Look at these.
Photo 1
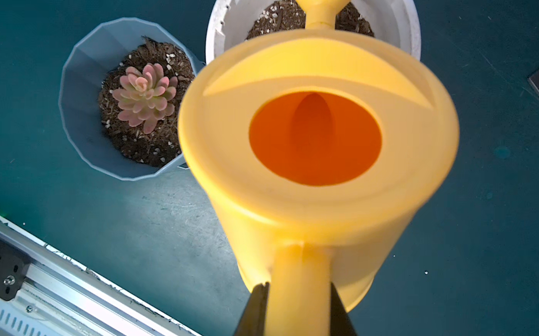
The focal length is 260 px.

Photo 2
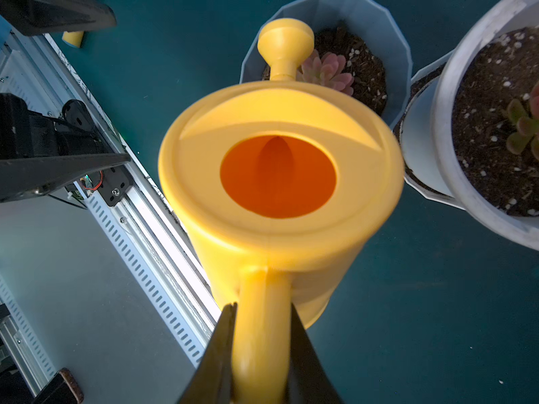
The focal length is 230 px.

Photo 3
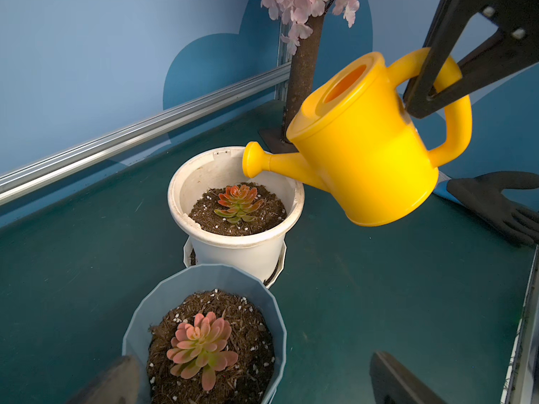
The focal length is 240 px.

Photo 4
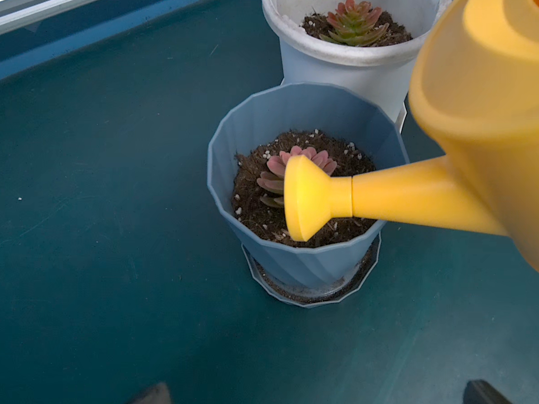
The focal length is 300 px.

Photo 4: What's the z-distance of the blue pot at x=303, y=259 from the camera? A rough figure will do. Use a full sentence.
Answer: The blue pot at x=303, y=259 sits 187mm from the camera.
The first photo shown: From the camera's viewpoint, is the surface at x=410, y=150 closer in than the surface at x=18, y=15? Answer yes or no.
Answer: Yes.
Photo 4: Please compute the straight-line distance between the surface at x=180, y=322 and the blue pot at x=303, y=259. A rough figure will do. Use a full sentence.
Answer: Between the surface at x=180, y=322 and the blue pot at x=303, y=259, the distance is 159mm.
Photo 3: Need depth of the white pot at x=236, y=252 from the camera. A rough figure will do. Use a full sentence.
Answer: The estimated depth of the white pot at x=236, y=252 from the camera is 255mm.
